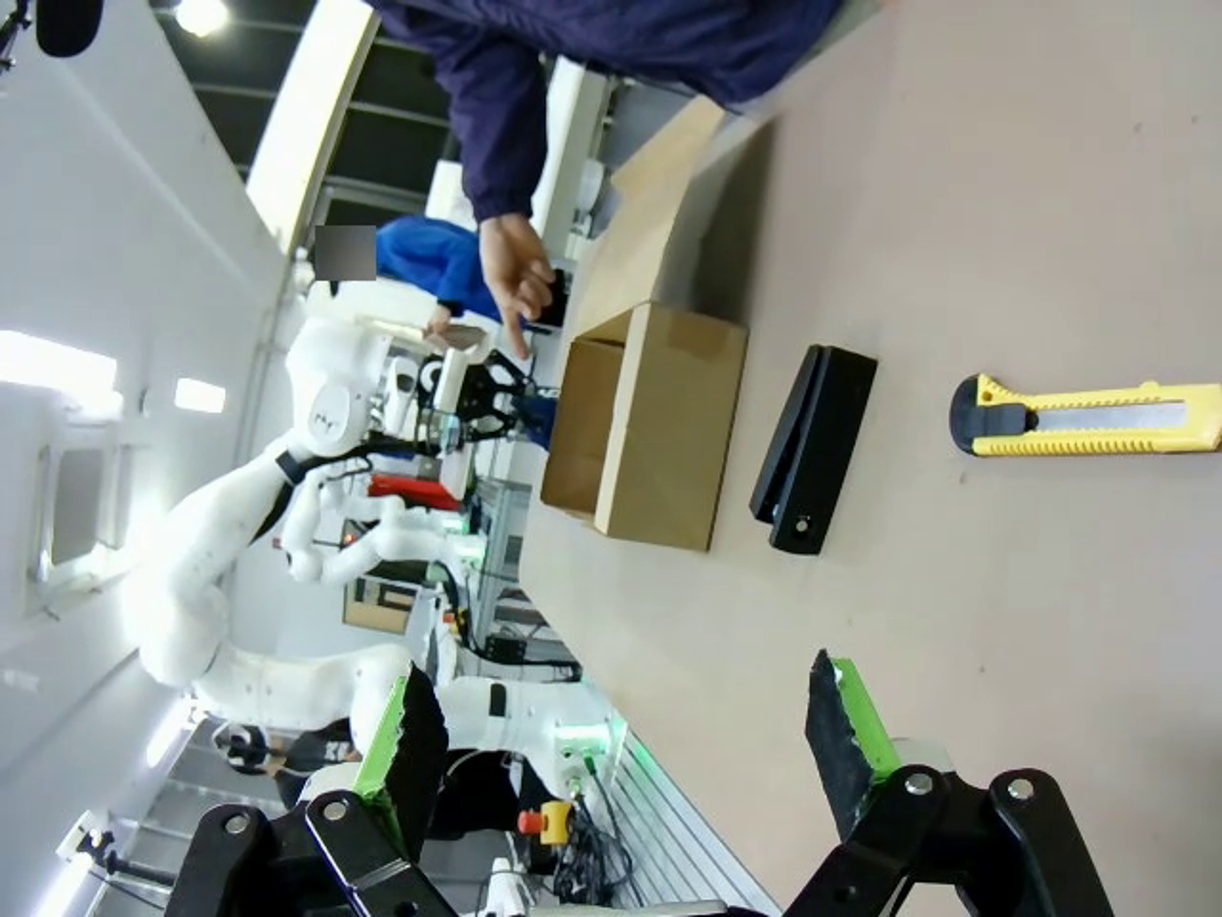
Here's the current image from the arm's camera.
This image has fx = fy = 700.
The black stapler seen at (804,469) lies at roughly 39.0 cm from the camera.
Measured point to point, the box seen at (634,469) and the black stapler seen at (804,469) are 15.7 cm apart.
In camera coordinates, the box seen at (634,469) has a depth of 51.6 cm.
